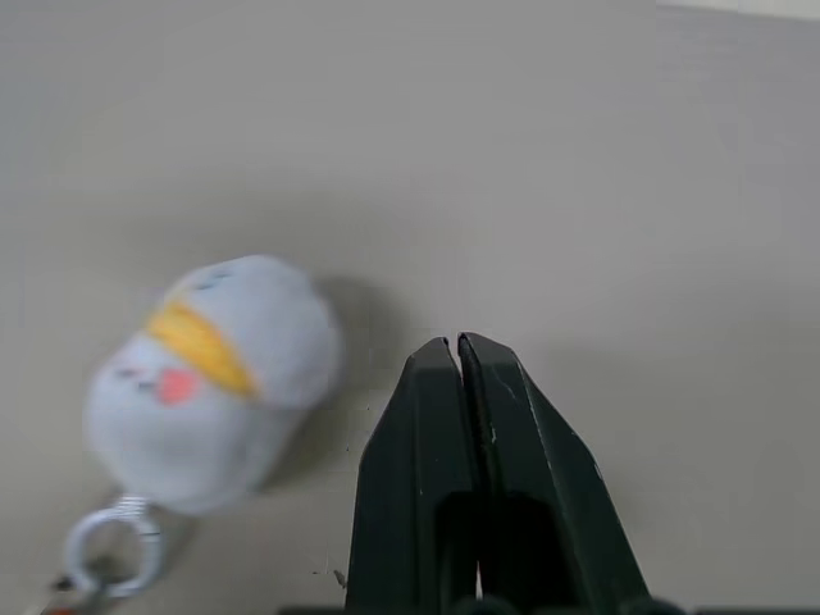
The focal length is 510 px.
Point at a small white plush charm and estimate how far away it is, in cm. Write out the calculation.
Pixel: (212, 378)
Edges: (125, 490), (309, 281)
Size in the image = sqrt((309 - 125)^2 + (490 - 281)^2) = 278 px
Actual size: about 7.1 cm
Distance = focal length * actual size / size in the image = 510 * 7.1 / 278 = 13.0 cm
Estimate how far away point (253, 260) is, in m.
0.14
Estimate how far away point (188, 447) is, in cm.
12.4
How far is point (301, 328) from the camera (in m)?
0.14
